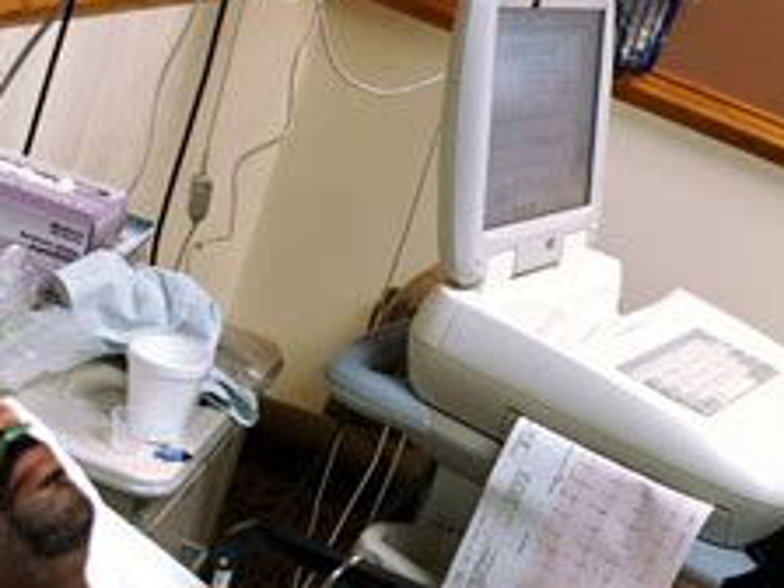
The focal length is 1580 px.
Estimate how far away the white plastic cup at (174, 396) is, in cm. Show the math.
Edges: (168, 333), (168, 445)
True size ≈ 11.5 cm
Size in pixels = 445 - 333 = 112 px
Distance = focal length * true size / size in pixels = 1580 * 11.5 / 112 = 162.2 cm
